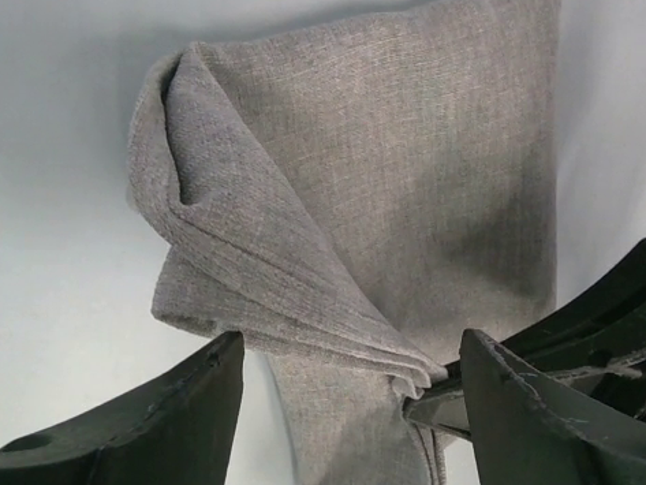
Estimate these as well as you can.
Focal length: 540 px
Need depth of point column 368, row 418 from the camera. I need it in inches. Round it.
9 inches.
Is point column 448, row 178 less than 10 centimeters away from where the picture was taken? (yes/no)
No.
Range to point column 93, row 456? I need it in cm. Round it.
7 centimeters.
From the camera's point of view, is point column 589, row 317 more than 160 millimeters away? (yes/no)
Yes.
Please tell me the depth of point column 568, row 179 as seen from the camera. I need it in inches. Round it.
11 inches.
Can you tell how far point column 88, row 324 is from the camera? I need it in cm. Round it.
19 centimeters.
